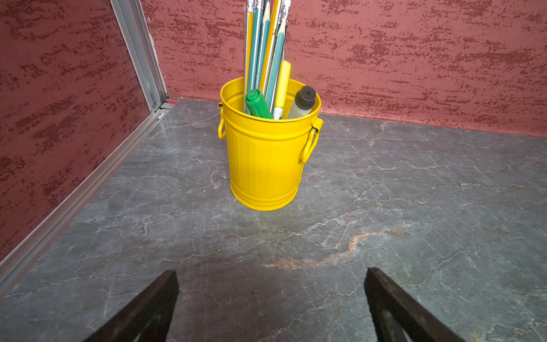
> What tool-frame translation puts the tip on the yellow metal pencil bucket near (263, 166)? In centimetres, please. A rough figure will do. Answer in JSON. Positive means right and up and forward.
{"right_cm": -1, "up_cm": 1, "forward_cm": 10}
